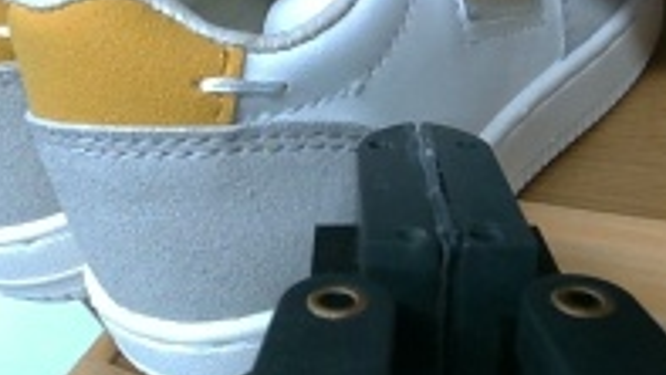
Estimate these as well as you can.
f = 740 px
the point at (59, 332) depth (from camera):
45.0 centimeters
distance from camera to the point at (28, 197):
16.6 centimeters
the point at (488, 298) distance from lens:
7.6 centimeters
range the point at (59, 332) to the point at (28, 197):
31.1 centimeters
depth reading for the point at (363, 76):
11.6 centimeters
